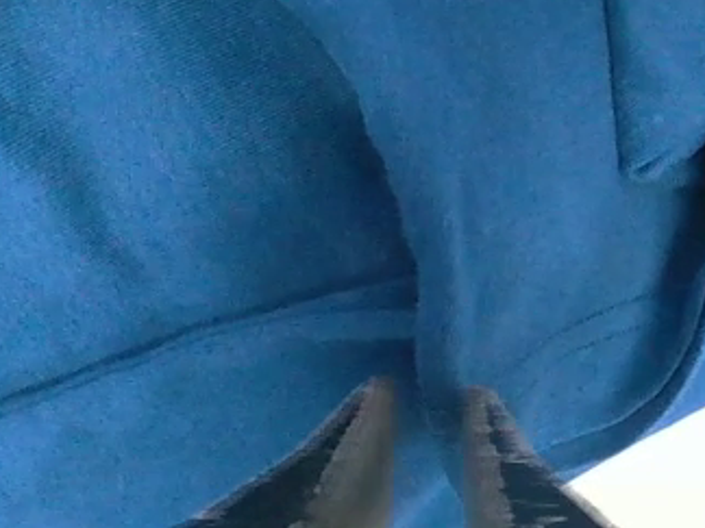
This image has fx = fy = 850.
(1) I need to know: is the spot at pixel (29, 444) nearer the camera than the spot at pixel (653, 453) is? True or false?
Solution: True.
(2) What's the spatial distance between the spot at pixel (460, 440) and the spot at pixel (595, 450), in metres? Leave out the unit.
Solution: 0.047
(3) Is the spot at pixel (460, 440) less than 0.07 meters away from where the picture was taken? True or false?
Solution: False.
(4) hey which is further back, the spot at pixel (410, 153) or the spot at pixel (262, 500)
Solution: spot at pixel (410, 153)
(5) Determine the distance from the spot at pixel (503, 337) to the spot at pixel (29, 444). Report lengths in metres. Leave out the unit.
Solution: 0.086
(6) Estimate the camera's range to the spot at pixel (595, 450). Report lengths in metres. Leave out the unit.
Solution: 0.192
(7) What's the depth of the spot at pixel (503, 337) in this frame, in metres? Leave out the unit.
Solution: 0.162
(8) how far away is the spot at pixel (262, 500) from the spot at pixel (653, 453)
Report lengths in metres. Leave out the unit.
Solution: 0.149
